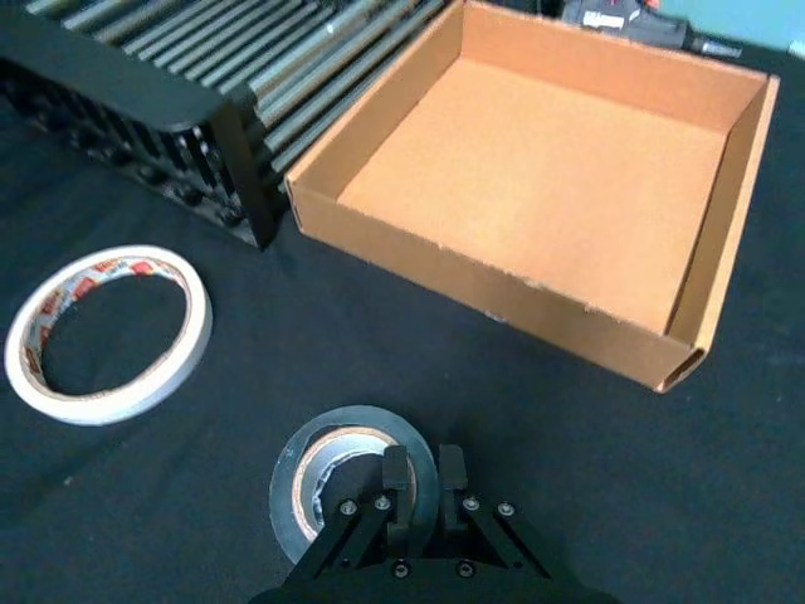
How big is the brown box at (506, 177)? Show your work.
Physical size ≈ 20.2 cm
Edges: (328, 131), (738, 239)
Apparent size = √((738 - 328)² + (239 - 131)²) = 424 px
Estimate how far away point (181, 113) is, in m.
0.194
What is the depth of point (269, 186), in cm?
25.5
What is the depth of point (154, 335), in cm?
24.2
